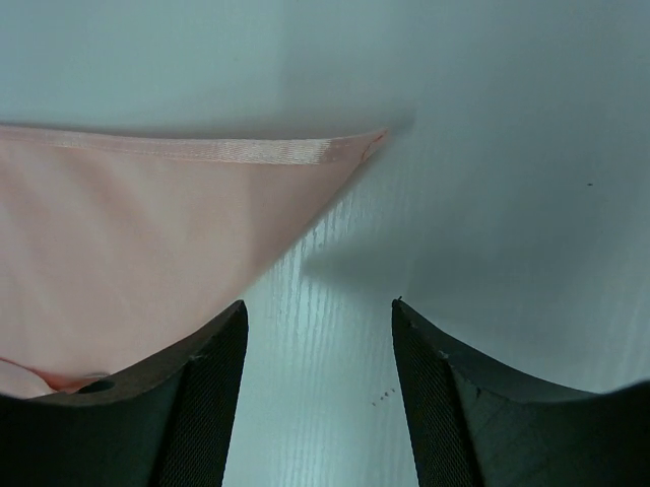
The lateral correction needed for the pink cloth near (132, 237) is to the left.
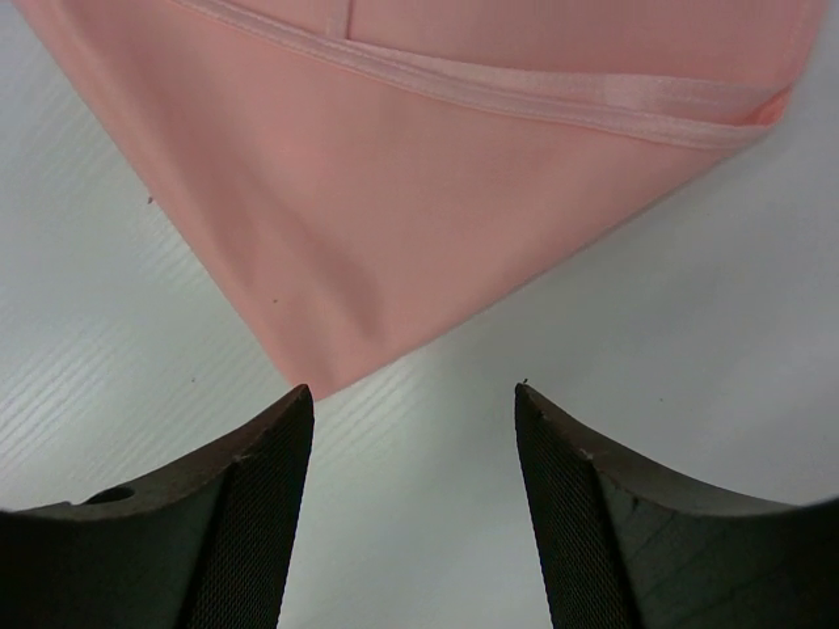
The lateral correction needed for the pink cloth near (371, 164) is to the left.
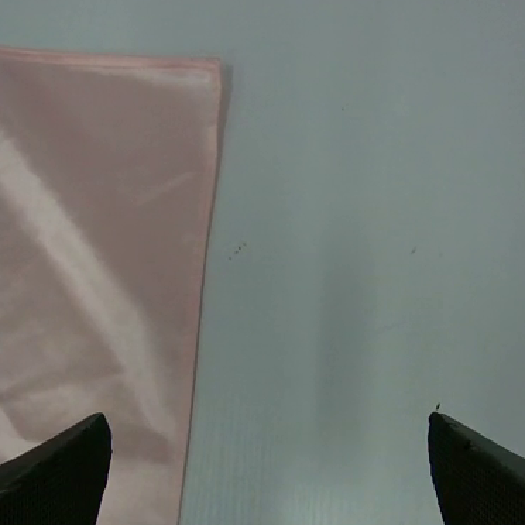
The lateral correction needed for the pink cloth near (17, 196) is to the left.
